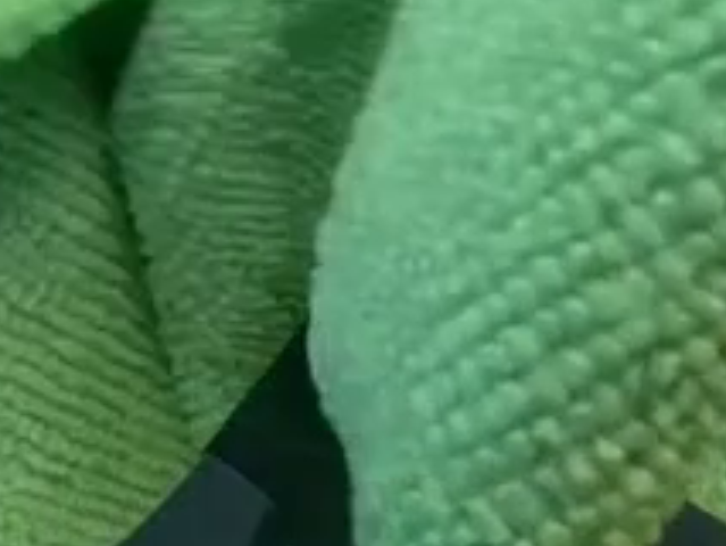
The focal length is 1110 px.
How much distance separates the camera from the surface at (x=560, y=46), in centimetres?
6.5 cm
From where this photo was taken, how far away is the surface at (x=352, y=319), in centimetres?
7.5 cm
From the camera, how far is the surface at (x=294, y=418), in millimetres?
82 mm
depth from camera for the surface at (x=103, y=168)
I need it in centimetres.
11.3 cm
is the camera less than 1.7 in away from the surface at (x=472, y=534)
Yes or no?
no
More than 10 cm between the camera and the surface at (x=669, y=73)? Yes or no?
no
